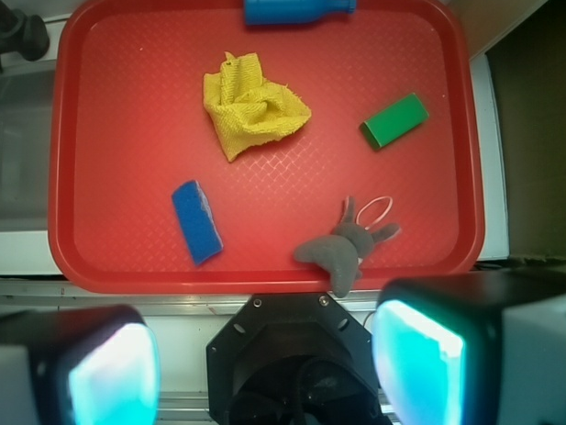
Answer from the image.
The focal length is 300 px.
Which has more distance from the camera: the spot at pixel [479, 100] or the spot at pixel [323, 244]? the spot at pixel [479, 100]
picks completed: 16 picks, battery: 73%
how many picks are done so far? 16 picks
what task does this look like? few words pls probably picking up tabletop objects
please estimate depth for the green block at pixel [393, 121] about 29.3 cm
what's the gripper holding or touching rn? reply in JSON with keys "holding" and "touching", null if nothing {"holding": null, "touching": null}
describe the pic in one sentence A wrist-camera view looks down on a red tray with a yellow cloth, a green block, a blue sponge, a grey plush toy and part of a blue bottle, with the gripper's glowing fingers at the bottom.
